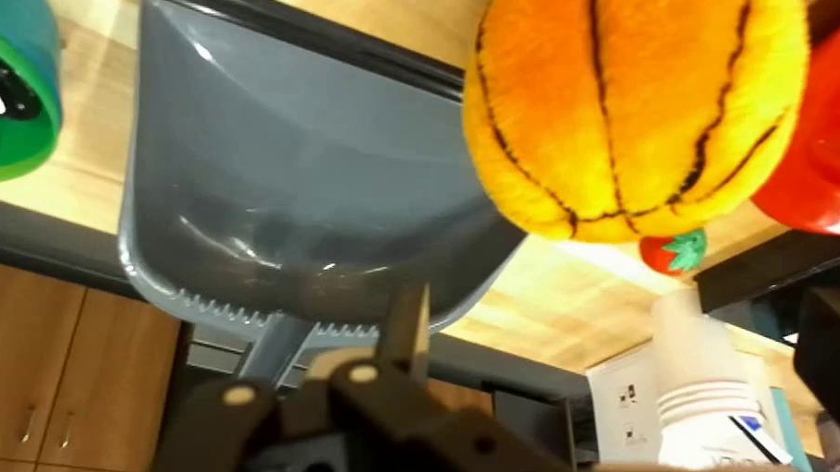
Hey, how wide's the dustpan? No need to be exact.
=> 216mm
